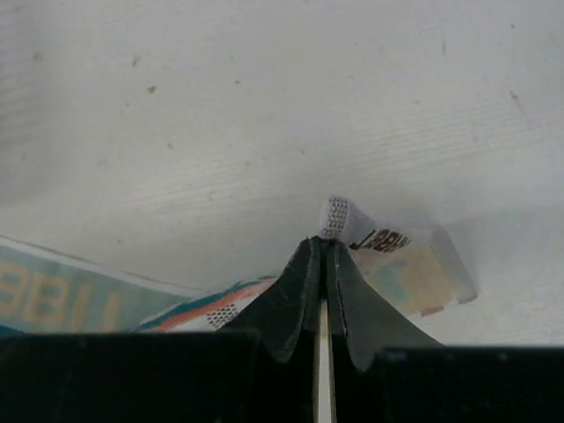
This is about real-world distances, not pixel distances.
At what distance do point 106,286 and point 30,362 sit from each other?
0.399 metres

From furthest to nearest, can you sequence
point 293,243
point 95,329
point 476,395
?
point 95,329
point 293,243
point 476,395

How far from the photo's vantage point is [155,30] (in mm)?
391

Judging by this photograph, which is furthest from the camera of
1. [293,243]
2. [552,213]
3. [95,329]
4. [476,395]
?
[95,329]

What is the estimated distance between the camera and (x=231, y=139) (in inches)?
14.88

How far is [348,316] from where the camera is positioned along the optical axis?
8.7 centimetres

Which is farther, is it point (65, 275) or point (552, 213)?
point (65, 275)

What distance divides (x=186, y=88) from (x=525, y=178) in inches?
10.36

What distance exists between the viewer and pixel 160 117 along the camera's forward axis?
39.3 cm

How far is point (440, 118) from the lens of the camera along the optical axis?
0.334 metres

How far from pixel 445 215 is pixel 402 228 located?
0.032 meters

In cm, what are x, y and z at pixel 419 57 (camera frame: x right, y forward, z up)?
(9.9, 33.6, 11.1)

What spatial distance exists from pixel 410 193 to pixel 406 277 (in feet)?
0.201

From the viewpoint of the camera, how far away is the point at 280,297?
9.9 cm

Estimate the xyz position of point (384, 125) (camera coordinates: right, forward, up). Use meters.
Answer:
(0.075, 0.345, 0.063)

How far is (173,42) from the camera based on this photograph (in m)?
0.387

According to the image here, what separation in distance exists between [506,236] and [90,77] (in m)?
0.351

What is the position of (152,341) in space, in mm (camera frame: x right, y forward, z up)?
(-9, 36, -9)

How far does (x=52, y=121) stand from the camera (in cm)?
42.1

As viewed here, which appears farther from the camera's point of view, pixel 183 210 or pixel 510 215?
pixel 183 210

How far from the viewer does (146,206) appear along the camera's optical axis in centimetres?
40.0

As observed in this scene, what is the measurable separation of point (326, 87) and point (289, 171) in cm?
6.8

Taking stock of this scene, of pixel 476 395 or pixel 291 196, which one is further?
pixel 291 196
